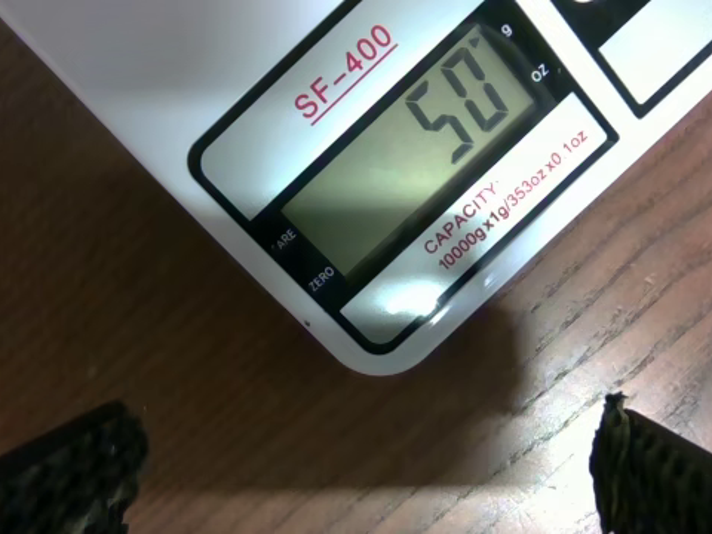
What's the 3D distance point (531,275) to point (383,451)? Answer in mm. Leave out the unit.
=> 56
quick check: point (39,28) or point (186,338) closer to cam?
=> point (39,28)
How far does point (383,451) lie from the point of view of this shot? Answer in mm. Leave out the unit.
=> 118
What's the camera depth reading for point (215,344)? Answer in mm. Leave out the unit.
=> 116
Checking: how far is point (702,414) from my camera right now? Answer in mm. Leave out the unit.
=> 117
Say the depth of point (233,264). Answer in mm. Leave out the unit.
=> 115
